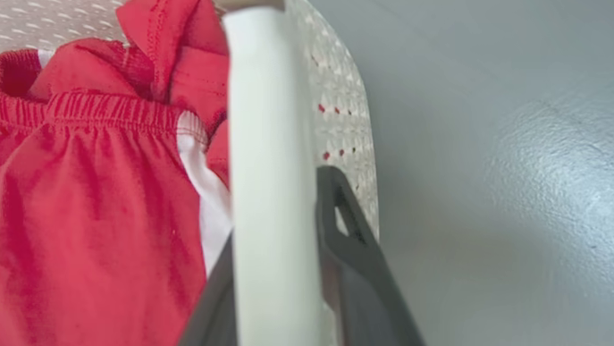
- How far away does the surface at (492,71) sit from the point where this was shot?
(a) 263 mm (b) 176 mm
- b
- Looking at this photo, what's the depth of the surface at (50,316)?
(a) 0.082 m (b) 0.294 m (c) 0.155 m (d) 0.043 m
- c
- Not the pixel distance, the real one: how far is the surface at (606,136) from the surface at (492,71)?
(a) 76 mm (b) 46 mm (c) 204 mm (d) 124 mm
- b
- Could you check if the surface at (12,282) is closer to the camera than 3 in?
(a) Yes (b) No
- b
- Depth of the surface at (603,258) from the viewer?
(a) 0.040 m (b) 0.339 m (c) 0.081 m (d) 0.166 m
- d
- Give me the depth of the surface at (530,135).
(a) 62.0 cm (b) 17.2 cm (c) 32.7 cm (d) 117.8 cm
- b
